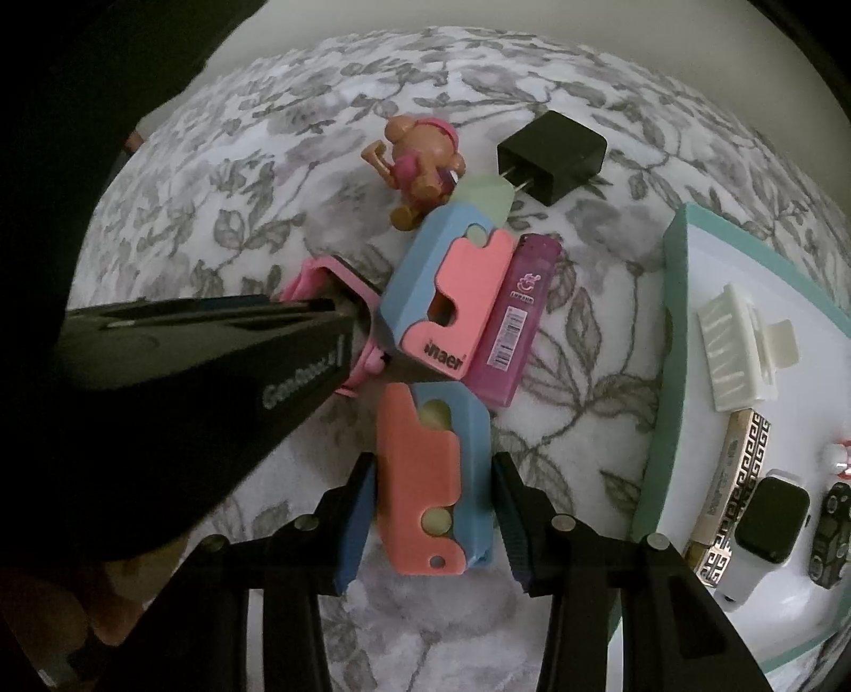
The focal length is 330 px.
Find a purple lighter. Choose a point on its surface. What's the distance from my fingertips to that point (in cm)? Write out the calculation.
Where the fingertips would meet: pixel (434, 465), depth: about 12.9 cm
Purple lighter: pixel (492, 378), depth: about 11.9 cm
Forward = object depth - fingertip depth = 11.9 - 12.9 = -1.0 cm
Right of the fingertips: about 2.1 cm
Down from the fingertips: about -3.5 cm
Distance = sqrt(forward^2 + right^2 + down^2) = sqrt((-1.0)^2 + 2.1^2 + (-3.5)^2) = 4.2 cm
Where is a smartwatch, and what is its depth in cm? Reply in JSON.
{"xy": [320, 270], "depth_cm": 13.5}
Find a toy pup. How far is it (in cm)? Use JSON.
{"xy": [426, 157], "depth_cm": 12.2}
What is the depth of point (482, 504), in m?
0.102
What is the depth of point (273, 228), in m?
0.168
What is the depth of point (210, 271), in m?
0.169
